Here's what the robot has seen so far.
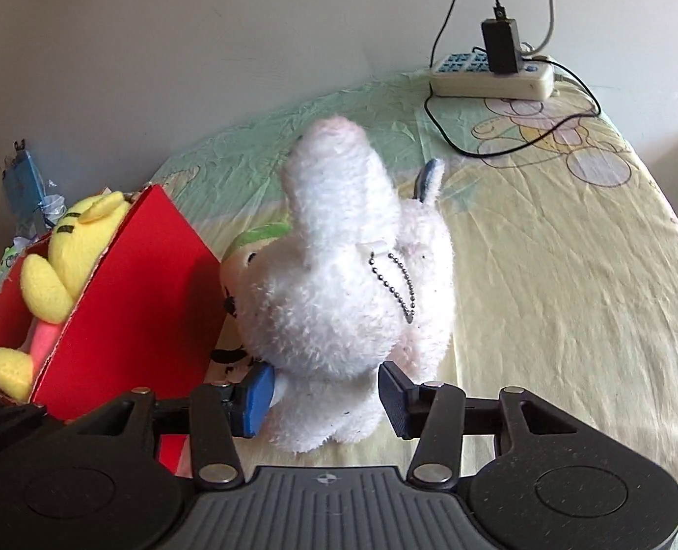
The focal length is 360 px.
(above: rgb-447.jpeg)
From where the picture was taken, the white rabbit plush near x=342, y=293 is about 12 cm away.
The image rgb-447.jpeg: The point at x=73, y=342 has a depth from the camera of 17 cm.
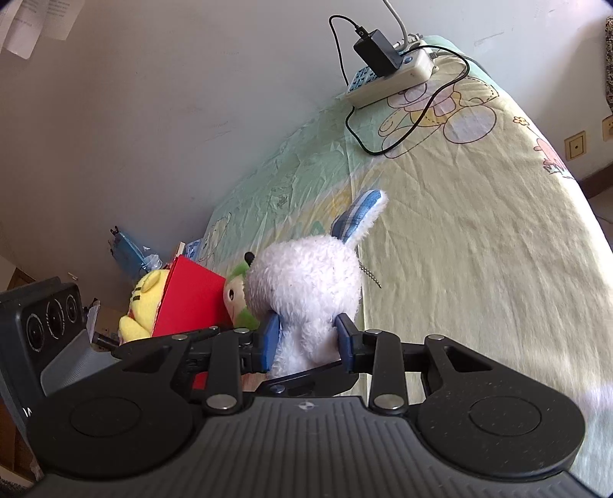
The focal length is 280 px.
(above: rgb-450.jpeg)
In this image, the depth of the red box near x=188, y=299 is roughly 33 cm.
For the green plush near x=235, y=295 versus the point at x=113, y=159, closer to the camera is the green plush near x=235, y=295.
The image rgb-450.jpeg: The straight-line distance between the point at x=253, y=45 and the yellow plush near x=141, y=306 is 52 cm.
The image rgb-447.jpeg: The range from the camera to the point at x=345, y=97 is 55 cm.
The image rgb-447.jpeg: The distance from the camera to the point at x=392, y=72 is 54 cm.
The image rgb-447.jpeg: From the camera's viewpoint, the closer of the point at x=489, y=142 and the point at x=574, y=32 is the point at x=489, y=142.
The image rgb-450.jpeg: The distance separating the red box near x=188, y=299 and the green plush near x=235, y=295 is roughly 8 cm.
